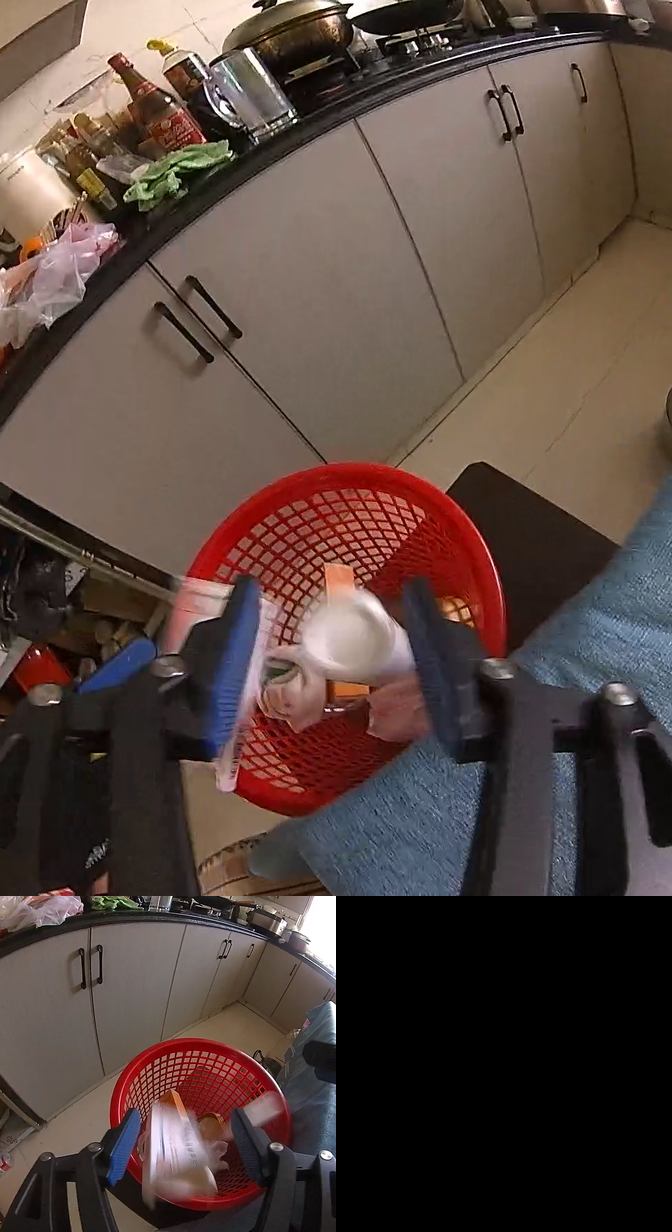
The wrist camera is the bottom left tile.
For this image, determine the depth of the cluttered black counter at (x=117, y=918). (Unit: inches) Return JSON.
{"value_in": 14.2}
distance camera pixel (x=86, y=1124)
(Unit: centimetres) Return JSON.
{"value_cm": 74.1}
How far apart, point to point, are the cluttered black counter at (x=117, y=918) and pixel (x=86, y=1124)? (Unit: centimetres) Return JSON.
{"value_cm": 81.0}
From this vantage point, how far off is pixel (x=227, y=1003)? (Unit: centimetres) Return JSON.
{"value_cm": 142.6}
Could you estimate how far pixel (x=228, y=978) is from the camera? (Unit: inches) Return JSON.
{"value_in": 43.7}
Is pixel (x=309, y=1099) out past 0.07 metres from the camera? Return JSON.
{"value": true}
